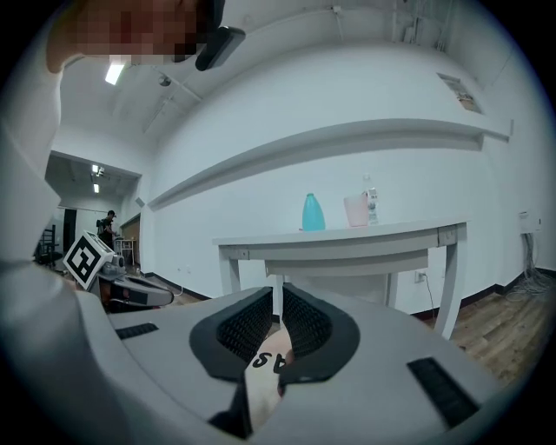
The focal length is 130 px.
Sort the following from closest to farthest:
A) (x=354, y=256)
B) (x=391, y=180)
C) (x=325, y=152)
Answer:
(x=354, y=256), (x=391, y=180), (x=325, y=152)

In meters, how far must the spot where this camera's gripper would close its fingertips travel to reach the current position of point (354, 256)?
0.27

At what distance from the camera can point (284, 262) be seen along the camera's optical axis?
0.41 m

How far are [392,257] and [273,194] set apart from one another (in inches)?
36.72

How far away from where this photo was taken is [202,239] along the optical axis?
140.2 cm

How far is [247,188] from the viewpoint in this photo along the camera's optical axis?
1208mm

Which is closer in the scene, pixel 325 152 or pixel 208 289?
pixel 325 152

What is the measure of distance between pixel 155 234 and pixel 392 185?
3.54m

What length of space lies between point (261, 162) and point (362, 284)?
4.249 feet

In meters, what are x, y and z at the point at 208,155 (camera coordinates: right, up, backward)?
(-0.760, 0.743, -1.288)

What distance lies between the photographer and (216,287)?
126.4 cm

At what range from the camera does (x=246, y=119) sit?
1.11 meters

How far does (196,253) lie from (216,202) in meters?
0.67

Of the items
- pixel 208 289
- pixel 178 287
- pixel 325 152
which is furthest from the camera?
pixel 178 287

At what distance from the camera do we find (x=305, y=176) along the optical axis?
993mm

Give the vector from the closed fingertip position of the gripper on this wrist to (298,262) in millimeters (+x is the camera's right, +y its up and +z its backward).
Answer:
(76, -73, -287)

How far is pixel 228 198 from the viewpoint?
4.244 feet

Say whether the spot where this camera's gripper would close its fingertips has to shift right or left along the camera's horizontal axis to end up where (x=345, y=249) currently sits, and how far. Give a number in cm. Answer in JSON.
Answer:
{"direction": "right", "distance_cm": 17.9}

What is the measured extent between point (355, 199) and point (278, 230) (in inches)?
28.34

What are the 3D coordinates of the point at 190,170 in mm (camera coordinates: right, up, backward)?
(-1057, 629, -1407)

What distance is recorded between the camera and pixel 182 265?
1565mm

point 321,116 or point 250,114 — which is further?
point 250,114

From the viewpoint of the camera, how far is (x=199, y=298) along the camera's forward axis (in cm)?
135.4

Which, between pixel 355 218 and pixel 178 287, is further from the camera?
pixel 178 287

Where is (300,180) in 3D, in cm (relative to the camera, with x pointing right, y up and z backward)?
(19.2, 32.6, -100.8)

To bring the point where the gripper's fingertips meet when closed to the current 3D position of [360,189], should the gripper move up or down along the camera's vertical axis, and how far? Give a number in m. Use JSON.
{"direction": "up", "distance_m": 0.282}

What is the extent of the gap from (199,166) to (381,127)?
180.0 centimetres
